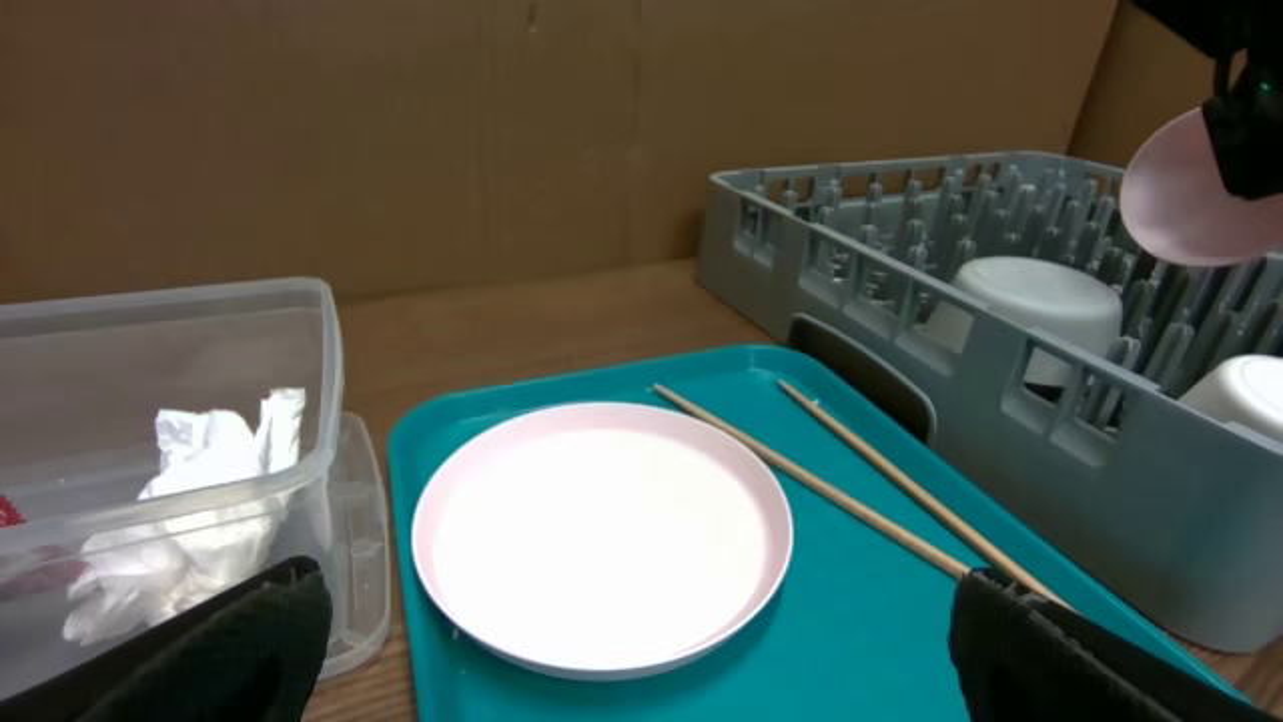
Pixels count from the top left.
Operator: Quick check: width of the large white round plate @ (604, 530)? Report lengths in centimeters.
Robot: 18.0 cm
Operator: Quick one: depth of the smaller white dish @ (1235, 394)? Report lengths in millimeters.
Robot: 288 mm
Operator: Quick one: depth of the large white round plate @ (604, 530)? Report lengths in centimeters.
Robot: 33.8 cm
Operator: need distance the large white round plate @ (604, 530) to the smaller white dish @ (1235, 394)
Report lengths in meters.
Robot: 0.299 m
